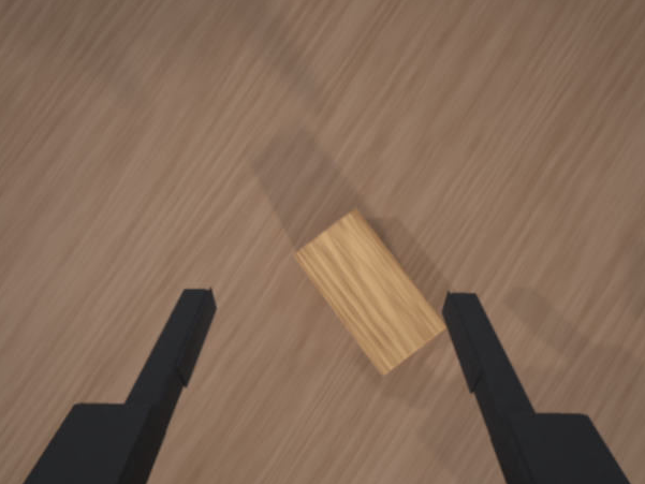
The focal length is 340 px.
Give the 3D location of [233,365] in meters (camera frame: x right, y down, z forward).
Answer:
(-0.051, 0.070, 0.190)

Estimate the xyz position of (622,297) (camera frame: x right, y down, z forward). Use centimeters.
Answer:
(16.7, 3.1, 18.5)

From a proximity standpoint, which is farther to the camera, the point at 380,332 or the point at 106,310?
the point at 106,310

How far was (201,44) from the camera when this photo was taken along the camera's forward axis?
8.21 inches

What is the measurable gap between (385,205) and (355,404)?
0.371 feet

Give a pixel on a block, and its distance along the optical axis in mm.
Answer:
[369, 291], 157 mm

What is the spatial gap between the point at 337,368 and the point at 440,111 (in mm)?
161

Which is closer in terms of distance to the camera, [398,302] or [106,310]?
[398,302]

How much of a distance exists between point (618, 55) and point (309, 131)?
0.615 ft

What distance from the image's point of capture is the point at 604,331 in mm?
184

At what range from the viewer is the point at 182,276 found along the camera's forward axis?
0.641 feet

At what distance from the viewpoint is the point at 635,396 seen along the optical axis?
0.180 meters

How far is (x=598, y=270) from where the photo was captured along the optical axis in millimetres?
187

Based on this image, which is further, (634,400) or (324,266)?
(634,400)

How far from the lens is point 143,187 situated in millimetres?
201

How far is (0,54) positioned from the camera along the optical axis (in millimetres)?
213

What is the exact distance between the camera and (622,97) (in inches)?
7.72
